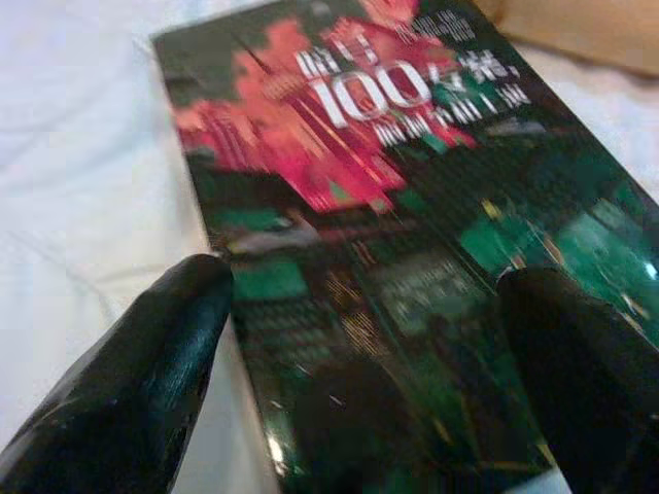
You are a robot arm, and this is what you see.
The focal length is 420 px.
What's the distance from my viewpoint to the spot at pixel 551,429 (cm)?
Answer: The camera is 7.7 centimeters from the spot at pixel 551,429.
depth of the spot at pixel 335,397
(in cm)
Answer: 9.9 centimeters.
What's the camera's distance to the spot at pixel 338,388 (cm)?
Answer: 10.0 centimeters, roughly.
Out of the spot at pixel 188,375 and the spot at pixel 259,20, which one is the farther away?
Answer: I think the spot at pixel 259,20.
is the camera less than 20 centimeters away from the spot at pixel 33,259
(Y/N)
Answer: Y
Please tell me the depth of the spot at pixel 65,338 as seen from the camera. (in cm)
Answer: Depth: 12.2 centimeters.
